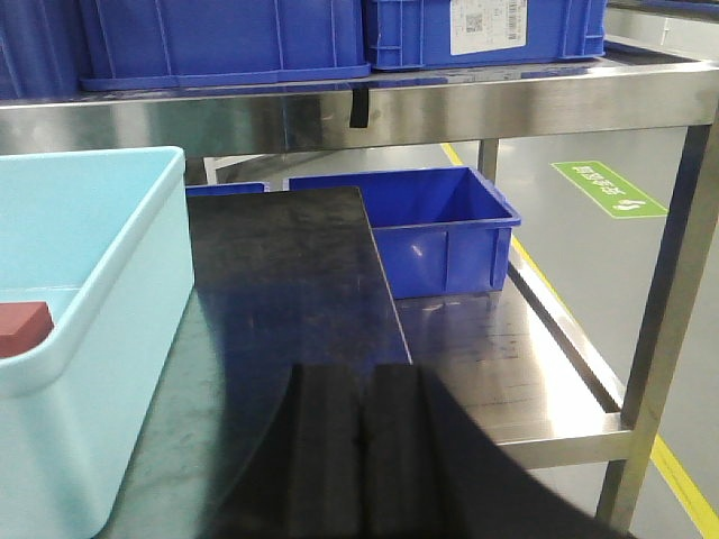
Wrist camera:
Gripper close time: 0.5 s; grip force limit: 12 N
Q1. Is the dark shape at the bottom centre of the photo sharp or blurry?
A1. Blurry and dark

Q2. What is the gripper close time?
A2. 0.5 s

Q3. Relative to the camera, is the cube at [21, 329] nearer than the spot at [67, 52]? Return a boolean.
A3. true

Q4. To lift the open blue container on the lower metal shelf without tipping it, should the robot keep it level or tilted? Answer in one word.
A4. Level

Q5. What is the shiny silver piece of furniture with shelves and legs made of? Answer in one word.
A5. Metal

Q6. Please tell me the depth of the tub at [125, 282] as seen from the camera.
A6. 0.268 meters

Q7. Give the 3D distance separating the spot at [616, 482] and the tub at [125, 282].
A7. 0.798 meters

